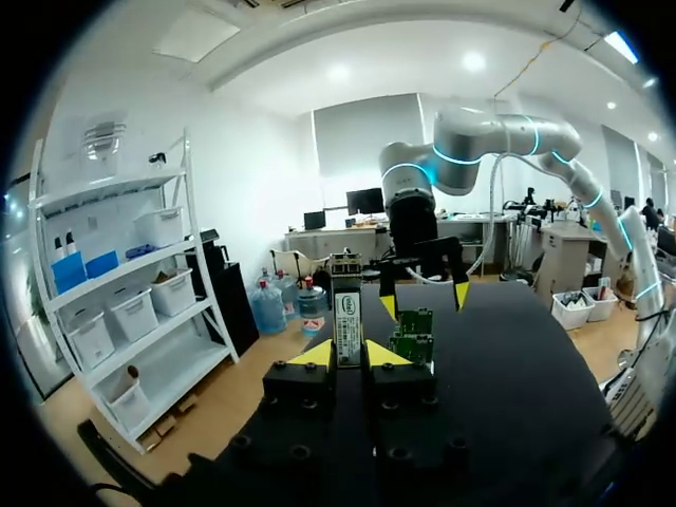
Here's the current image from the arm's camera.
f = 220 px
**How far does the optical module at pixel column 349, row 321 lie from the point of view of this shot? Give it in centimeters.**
10.0 cm

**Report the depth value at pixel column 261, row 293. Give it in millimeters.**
1830 mm

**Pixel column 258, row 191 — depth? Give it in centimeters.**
242.8 cm

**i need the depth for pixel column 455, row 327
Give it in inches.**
20.1 in

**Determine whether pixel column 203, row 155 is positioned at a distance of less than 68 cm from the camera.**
Nope

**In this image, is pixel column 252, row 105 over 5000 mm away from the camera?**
Nope

